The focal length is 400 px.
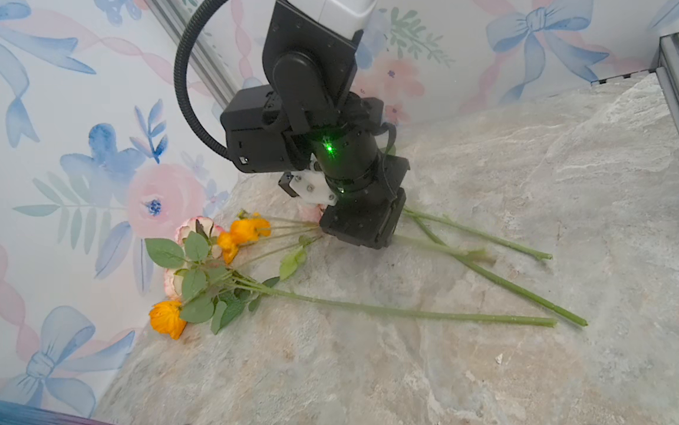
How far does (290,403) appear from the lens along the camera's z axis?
0.417 metres

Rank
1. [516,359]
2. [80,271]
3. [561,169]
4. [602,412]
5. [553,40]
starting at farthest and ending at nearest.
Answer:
[80,271] > [553,40] > [561,169] > [516,359] > [602,412]

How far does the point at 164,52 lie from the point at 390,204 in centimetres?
55.5

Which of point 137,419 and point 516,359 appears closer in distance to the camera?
point 516,359

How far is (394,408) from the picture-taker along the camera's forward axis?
35.8 cm

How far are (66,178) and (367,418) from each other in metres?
0.515

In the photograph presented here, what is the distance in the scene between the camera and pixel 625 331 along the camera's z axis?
301mm

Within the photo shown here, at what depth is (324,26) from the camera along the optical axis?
0.251 meters

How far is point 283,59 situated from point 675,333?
13.83 inches

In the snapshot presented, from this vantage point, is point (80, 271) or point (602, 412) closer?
point (602, 412)

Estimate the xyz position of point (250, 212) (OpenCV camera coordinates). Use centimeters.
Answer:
(-15.0, 0.2, 71.1)

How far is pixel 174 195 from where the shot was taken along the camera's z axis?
733mm

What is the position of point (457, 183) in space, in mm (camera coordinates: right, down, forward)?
(157, -35, 510)

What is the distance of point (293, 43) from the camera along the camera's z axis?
0.263 m

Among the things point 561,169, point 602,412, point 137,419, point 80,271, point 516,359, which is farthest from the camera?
point 80,271

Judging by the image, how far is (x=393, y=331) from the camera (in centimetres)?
41.1

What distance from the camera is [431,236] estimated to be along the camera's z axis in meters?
0.468

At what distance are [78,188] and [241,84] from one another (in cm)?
33.9

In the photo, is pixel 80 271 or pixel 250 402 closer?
pixel 250 402

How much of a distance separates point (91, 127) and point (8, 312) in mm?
255

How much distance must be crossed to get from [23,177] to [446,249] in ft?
1.783

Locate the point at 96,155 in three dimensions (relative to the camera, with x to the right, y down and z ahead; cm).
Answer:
(-35.4, -7.8, 63.4)

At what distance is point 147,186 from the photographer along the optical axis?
2.280 ft
